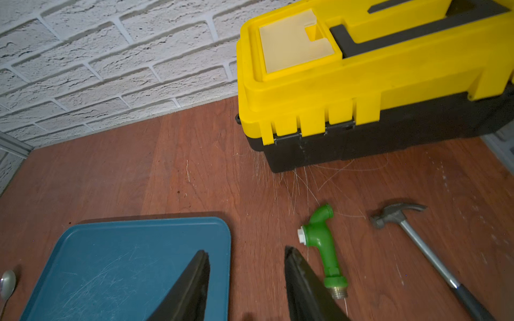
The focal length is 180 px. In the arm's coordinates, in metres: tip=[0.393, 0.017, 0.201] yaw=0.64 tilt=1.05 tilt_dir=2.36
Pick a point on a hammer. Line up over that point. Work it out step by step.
Hammer: pixel (426, 250)
Going straight down, the gripper lands at: (283, 273)
Gap right in the image: about 0.170 m
Gap up in the image: about 0.022 m
Image right, in the arm's axes = (cos(yaw), sin(yaw)) = (cos(0.64), sin(0.64)) = (0.802, 0.597)
Image up, in the arm's axes = (-sin(yaw), cos(yaw)) = (-0.597, 0.802)
Move = gap right * image right + gap up * image up = 0.170 * (0.802, 0.597) + 0.022 * (-0.597, 0.802) = (0.123, 0.119) m
New position = tip + move = (0.393, 0.017) + (0.123, 0.119) = (0.516, 0.136) m
Distance to move = sqrt(0.123^2 + 0.119^2) = 0.171 m
Lined up to begin with (within 0.02 m)? 0.171 >= 0.02, so no
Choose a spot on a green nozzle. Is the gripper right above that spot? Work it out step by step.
Green nozzle: pixel (324, 247)
Going straight down, the gripper lands at: (283, 273)
Gap right in the image: about 0.056 m
Gap up in the image: about 0.025 m
Image right, in the arm's axes = (cos(yaw), sin(yaw)) = (cos(0.64), sin(0.64)) = (0.802, 0.597)
Image up, in the arm's axes = (-sin(yaw), cos(yaw)) = (-0.597, 0.802)
Move = gap right * image right + gap up * image up = 0.056 * (0.802, 0.597) + 0.025 * (-0.597, 0.802) = (0.030, 0.053) m
New position = tip + move = (0.393, 0.017) + (0.030, 0.053) = (0.423, 0.070) m
Distance to move = sqrt(0.030^2 + 0.053^2) = 0.061 m
Lined up (within 0.02 m)? 0.061 >= 0.02, so no
